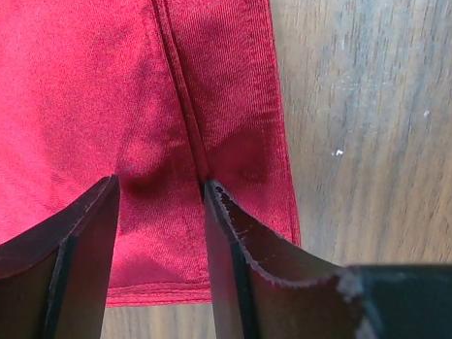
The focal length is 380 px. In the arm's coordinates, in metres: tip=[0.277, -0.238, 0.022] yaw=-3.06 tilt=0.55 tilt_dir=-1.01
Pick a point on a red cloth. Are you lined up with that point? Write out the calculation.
Red cloth: pixel (66, 38)
Going straight down, the gripper lands at: (166, 179)
Error right in the picture ~ -0.040 m
Error up in the picture ~ 0.054 m
Picture right, in the arm's axes = (cos(yaw), sin(yaw)) = (cos(-3.06), sin(-3.06)) = (-0.997, -0.082)
Picture up, in the arm's axes = (-sin(yaw), cos(yaw)) = (0.082, -0.997)
Move = error right * picture right + error up * picture up = -0.040 * (-0.997, -0.082) + 0.054 * (0.082, -0.997) = (0.044, -0.051) m
New position = tip + move = (0.277, -0.238) + (0.044, -0.051) = (0.321, -0.289) m
Length of the move = sqrt(0.044**2 + (-0.051)**2) = 0.067 m
Lined up (within 0.02 m)? 0.067 >= 0.02, so no
